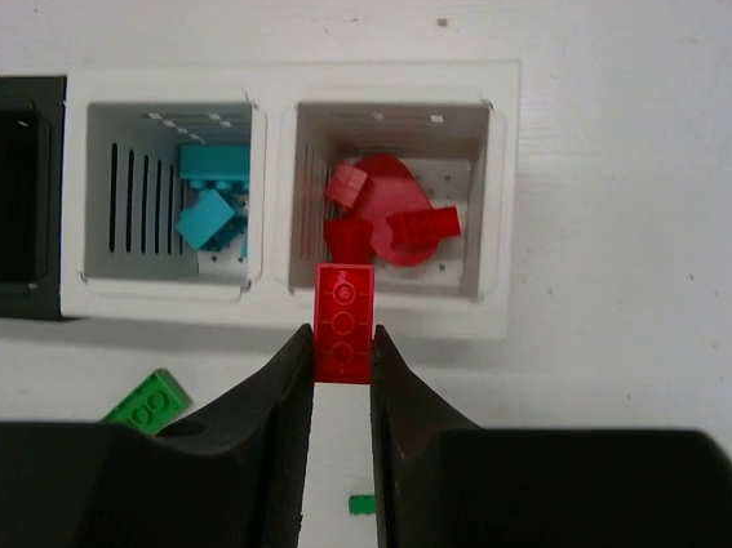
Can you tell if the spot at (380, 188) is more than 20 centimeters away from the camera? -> Yes.
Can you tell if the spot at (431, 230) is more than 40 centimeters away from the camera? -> No.
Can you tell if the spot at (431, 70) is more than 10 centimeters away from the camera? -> Yes.
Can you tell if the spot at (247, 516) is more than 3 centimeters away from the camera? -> Yes.
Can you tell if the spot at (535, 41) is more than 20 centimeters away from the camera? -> Yes.
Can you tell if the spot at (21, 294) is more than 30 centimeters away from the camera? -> No.
